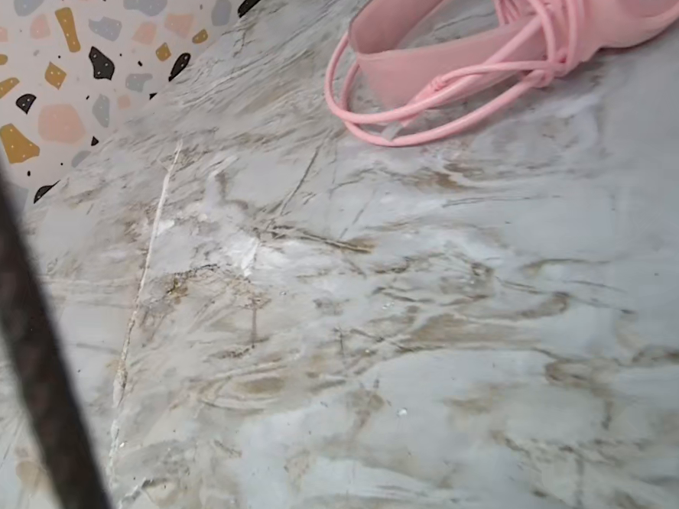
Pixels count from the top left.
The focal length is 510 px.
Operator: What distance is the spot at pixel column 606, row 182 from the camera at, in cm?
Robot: 30 cm, roughly.
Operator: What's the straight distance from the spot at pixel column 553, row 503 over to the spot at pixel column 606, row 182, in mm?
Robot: Best guess: 156 mm.
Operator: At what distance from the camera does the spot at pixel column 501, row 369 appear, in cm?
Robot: Roughly 24 cm from the viewpoint.
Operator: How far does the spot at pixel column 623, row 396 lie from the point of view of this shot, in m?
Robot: It's about 0.22 m away.
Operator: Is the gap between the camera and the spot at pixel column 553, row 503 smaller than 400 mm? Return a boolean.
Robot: True
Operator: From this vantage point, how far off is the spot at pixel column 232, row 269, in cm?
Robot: Close to 35 cm.
